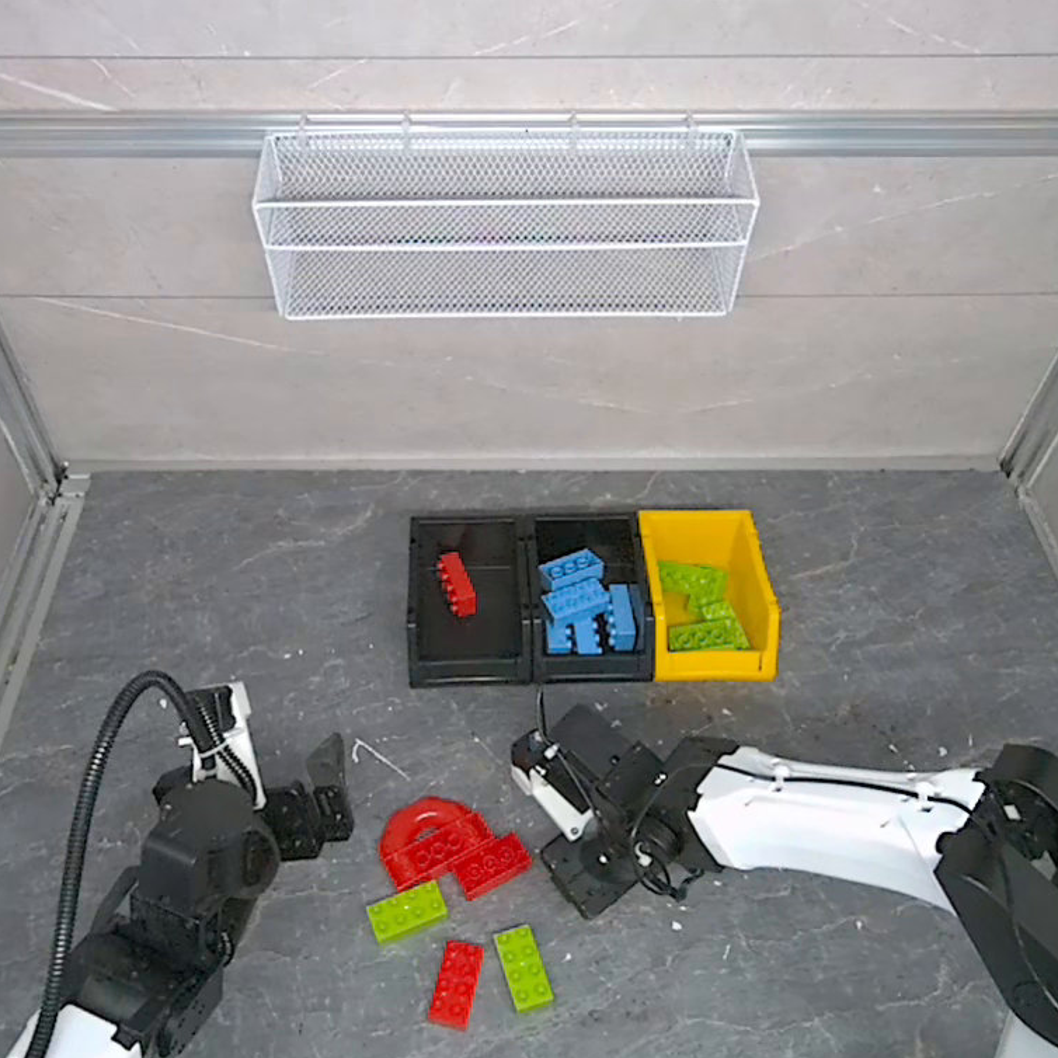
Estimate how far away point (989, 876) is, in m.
0.470
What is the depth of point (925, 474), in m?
1.236
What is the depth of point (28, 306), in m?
1.094
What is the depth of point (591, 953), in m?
0.867
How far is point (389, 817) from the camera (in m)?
0.942
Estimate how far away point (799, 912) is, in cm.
89.0
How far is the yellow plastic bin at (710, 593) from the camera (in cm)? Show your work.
True span ≈ 19.7 cm
Edges: (700, 502), (720, 684)
Apparent span = √((720 − 700)² + (684 − 502)²) = 183 px
Focal length ≈ 1020 px
Depth = focal length × true span / apparent span = 1020 × 19.7 / 183 = 109.8 cm
